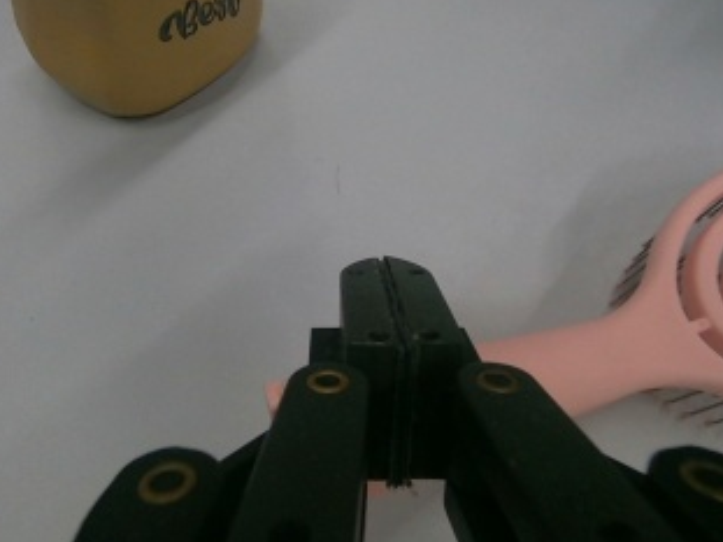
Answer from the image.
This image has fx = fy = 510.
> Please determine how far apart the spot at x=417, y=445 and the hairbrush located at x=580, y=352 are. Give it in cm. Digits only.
7
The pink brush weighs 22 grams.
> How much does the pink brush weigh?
The pink brush weighs 22 grams.
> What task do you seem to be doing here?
Reaching for the hairbrush
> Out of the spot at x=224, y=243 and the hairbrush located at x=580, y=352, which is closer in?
hairbrush located at x=580, y=352
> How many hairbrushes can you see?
There is one hairbrush.
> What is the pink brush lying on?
A pale, plain surface
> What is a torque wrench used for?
It is used to tighten a nut or bolt to a specific torque.
